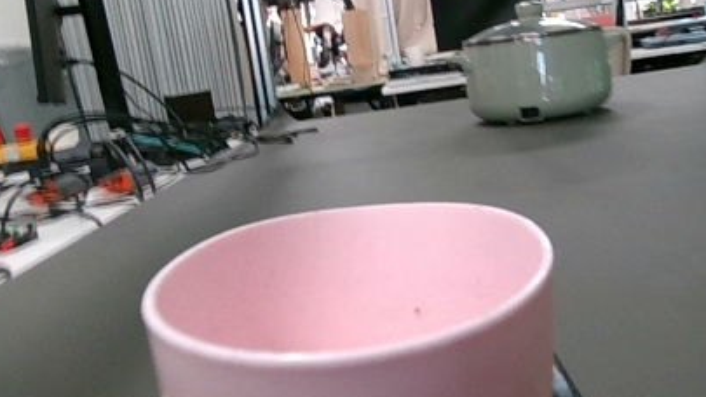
Tell me which of the pot and the pink cup is more distant from the lens. -> pot
Wider than 600 mm? I mean the pot. -> No.
